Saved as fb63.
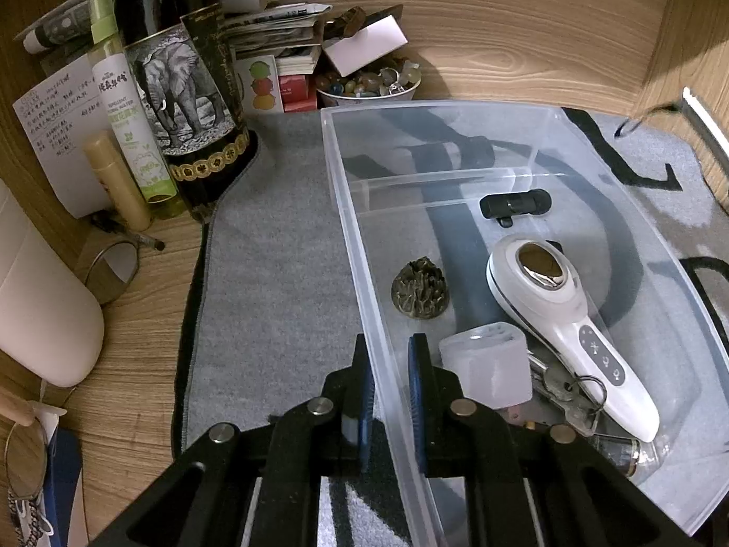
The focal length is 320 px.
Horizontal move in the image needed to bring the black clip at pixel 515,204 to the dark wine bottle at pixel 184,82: left.
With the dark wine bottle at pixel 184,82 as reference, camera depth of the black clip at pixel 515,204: farther.
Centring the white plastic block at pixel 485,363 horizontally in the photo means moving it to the left.
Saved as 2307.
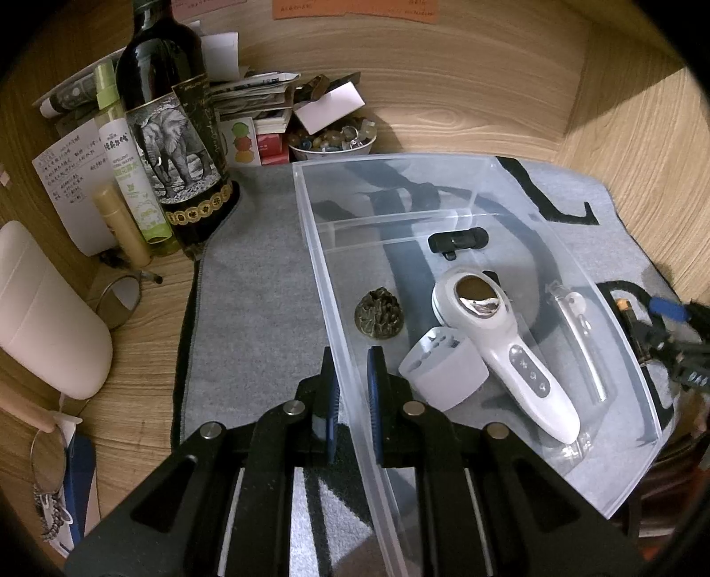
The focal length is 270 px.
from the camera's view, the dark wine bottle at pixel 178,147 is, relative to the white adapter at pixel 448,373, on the left.
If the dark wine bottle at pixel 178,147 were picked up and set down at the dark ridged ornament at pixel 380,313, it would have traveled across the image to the right.
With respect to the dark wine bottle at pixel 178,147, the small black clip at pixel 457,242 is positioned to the right in the frame.
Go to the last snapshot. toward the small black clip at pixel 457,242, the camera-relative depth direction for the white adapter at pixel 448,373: farther
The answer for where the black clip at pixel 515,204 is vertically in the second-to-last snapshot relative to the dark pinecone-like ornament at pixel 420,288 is up.
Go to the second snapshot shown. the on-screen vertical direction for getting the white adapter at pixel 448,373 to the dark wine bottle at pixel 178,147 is up
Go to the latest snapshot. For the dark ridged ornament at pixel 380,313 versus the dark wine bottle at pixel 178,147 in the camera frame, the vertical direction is down.
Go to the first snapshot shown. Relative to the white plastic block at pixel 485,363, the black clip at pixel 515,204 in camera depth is farther.
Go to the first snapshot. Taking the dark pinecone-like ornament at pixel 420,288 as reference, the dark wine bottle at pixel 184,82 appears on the left side in the photo.
